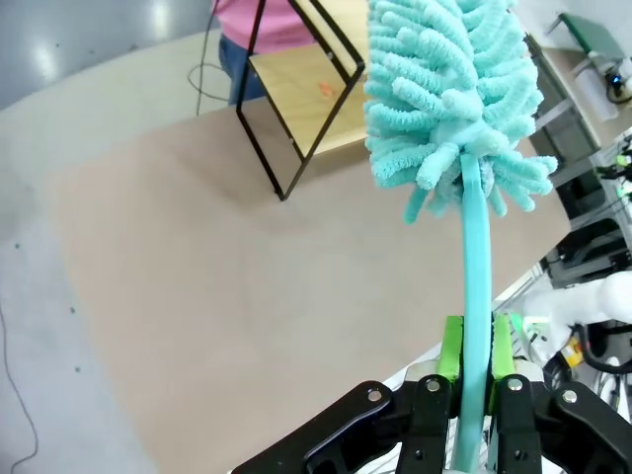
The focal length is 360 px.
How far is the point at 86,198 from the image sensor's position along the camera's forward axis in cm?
49.5

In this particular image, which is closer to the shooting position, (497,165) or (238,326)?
(497,165)

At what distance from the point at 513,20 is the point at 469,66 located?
4.7cm

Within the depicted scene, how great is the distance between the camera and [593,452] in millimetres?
70

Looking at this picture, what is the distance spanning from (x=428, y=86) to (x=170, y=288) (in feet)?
1.690

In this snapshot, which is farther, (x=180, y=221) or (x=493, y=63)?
(x=180, y=221)

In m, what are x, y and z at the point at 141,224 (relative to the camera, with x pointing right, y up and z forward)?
(-0.302, 0.051, 0.540)

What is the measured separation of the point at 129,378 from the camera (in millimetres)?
460

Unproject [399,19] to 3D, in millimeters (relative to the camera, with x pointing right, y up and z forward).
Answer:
(36, 111, 140)

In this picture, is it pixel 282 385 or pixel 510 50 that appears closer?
pixel 510 50

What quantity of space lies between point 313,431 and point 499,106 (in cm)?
14.5

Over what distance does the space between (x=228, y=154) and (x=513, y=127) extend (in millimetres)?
618

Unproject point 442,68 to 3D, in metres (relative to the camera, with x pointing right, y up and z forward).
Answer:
(0.051, 0.080, 0.132)

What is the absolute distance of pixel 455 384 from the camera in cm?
11.4

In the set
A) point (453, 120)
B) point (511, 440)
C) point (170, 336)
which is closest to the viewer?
point (511, 440)

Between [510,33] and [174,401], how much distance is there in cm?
58.1

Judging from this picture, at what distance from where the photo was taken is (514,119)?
133mm

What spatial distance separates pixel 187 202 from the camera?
0.595 meters

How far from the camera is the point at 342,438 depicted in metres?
0.092

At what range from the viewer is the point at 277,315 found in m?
0.631

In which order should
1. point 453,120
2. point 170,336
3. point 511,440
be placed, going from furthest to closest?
point 170,336 → point 453,120 → point 511,440

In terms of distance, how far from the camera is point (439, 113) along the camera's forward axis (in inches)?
5.13

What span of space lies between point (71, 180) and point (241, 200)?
12.54 inches
